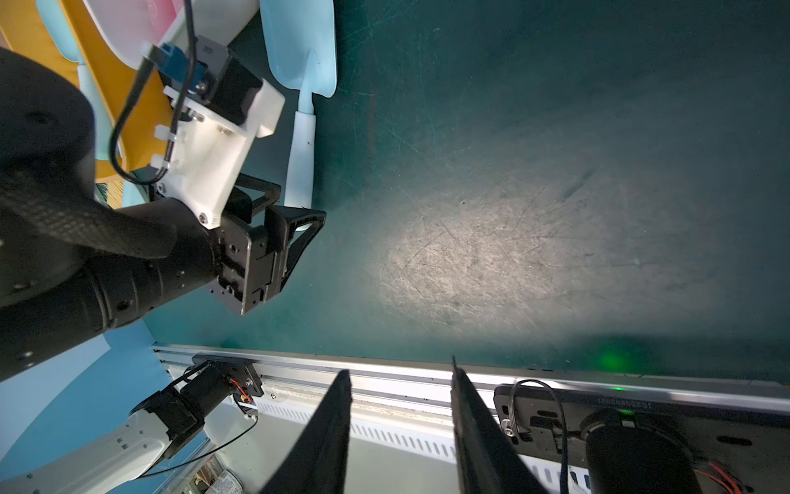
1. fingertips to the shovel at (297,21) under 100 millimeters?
no
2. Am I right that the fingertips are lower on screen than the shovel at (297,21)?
yes
